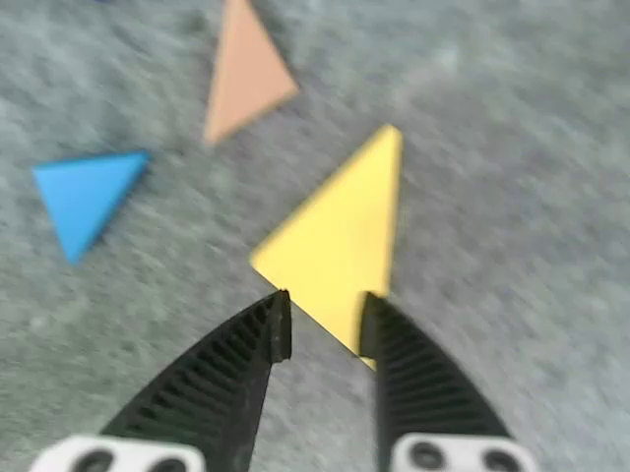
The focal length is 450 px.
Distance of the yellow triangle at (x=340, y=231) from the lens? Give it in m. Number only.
0.168
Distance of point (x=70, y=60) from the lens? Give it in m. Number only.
0.137
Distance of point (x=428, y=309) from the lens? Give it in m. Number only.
0.186
